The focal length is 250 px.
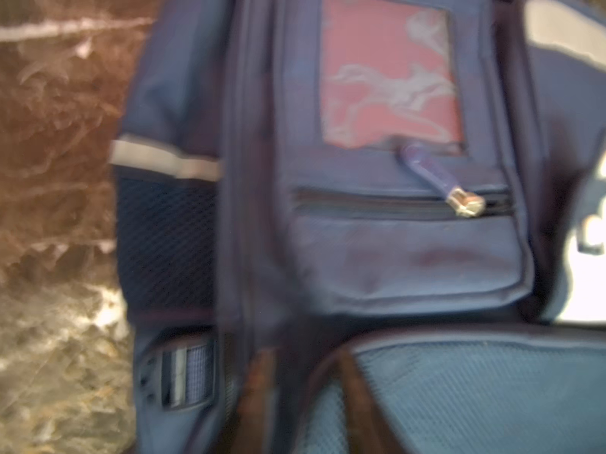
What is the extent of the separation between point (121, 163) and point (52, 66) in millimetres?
80

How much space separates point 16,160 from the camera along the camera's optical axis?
13.9cm

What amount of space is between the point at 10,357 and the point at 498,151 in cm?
26.7

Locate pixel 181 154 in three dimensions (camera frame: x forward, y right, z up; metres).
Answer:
(0.135, -0.064, 0.036)

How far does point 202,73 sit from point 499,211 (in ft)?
0.536

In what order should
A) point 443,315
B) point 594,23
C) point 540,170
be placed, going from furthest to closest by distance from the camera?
1. point 594,23
2. point 540,170
3. point 443,315

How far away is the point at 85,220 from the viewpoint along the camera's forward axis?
146 millimetres

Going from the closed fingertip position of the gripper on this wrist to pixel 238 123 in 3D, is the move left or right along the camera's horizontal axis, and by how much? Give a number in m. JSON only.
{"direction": "left", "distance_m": 0.031}

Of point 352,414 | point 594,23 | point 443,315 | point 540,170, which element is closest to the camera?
point 352,414

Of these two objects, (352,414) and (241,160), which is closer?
(352,414)

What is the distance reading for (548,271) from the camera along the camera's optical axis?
113 mm

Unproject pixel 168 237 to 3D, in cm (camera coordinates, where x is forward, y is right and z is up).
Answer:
(12.9, -6.8, -0.5)

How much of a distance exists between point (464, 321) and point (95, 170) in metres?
0.204

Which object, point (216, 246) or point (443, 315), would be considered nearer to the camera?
point (443, 315)

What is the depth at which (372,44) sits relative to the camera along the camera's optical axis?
0.427 feet

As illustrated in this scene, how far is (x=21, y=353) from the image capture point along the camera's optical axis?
0.442 ft

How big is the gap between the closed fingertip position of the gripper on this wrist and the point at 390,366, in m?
0.033

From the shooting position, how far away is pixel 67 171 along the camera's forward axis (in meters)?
0.145

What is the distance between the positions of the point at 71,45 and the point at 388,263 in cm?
21.3

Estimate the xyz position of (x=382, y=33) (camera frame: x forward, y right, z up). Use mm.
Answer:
(132, 42, 96)

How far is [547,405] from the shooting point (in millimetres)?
113

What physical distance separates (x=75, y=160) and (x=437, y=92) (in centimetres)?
20.4

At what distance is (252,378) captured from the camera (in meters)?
0.077

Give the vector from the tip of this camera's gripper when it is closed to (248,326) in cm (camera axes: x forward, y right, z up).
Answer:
(1.4, -2.4, 0.8)

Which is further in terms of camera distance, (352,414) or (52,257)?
(52,257)

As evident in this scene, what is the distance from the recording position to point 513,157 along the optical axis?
0.127m

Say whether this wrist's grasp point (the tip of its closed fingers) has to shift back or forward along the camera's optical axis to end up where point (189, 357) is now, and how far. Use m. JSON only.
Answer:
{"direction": "forward", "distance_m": 0.023}
